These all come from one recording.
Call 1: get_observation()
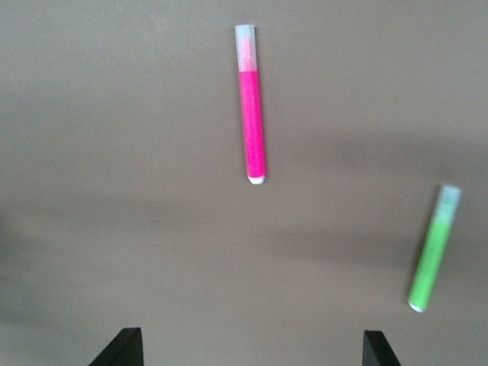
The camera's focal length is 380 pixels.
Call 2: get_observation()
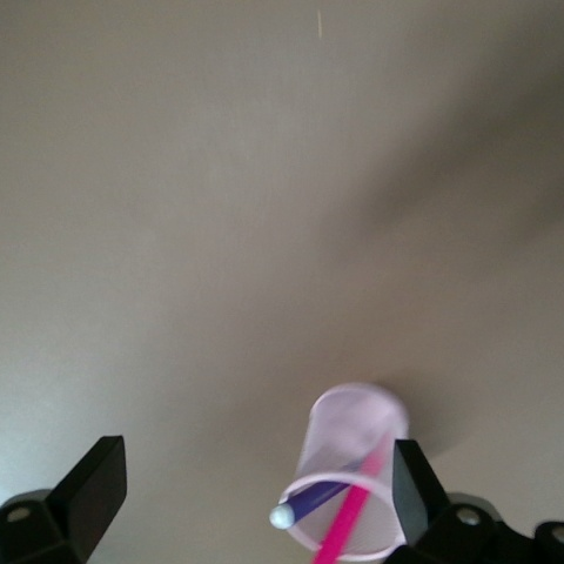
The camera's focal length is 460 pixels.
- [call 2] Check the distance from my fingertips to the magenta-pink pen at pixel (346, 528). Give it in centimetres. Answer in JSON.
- {"value_cm": 22.2}
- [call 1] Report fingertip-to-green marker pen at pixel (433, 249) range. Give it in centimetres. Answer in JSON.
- {"value_cm": 24.9}
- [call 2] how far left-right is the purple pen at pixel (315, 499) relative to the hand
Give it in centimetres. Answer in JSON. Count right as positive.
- {"right_cm": 2.7}
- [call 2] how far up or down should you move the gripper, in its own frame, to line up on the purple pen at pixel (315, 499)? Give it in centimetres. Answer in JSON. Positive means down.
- {"down_cm": 11.2}
